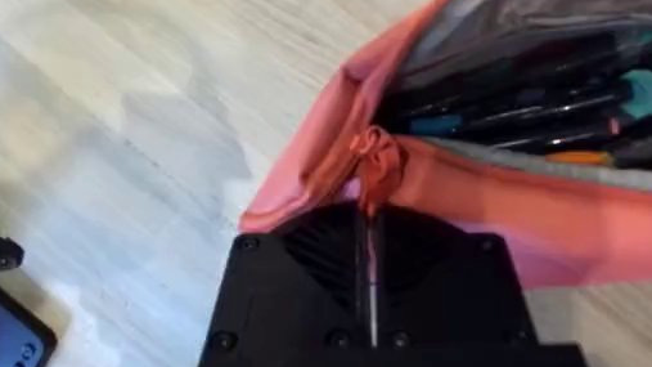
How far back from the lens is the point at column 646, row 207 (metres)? 0.181
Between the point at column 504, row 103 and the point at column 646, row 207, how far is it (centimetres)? 7.2
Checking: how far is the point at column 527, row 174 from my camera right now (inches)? 7.7
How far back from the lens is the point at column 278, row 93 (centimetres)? 25.5
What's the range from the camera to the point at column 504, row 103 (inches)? 8.1
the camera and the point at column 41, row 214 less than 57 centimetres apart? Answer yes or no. yes
